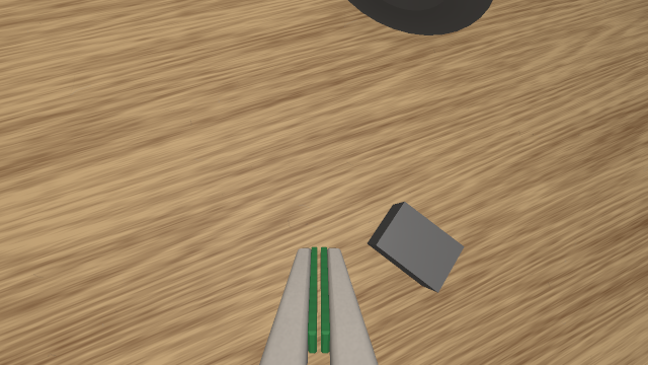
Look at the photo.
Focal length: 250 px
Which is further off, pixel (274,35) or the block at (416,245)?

pixel (274,35)

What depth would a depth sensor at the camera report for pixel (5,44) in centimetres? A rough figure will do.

19

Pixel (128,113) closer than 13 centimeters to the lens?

No.

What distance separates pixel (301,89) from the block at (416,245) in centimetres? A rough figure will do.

16

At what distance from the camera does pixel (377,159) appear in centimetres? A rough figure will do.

21

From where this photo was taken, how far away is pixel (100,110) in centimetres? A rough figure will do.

19

